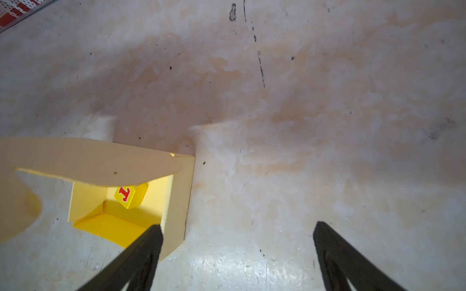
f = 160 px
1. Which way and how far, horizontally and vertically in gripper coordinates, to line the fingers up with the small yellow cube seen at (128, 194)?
Left 5.3 inches / down 2.5 inches.
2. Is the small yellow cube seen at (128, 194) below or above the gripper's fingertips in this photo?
Above.
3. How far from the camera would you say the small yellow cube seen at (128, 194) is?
8.2 inches.
